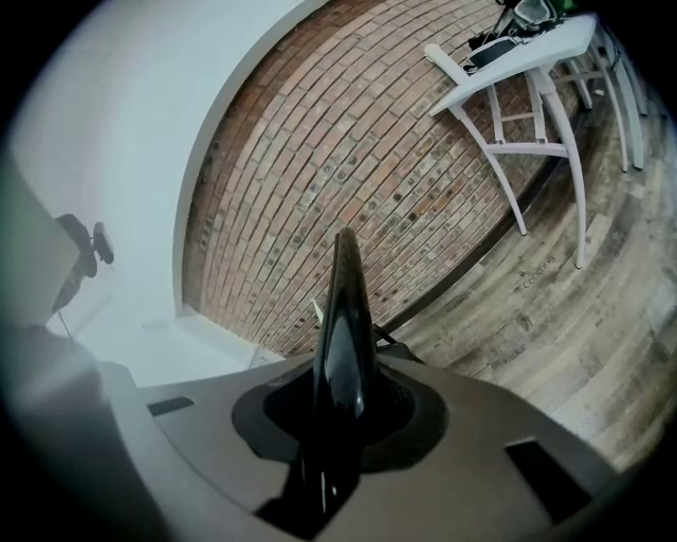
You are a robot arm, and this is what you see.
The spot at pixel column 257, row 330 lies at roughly 42.8 inches from the camera.
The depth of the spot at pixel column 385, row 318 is 38.5 inches.
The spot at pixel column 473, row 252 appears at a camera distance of 28.2 inches.
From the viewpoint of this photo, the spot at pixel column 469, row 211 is 24.3 inches away.
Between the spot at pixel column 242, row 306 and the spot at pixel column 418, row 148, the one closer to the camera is the spot at pixel column 418, row 148.
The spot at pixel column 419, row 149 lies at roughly 19.8 inches from the camera.
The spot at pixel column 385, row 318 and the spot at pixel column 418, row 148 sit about 35.8 inches from each other.
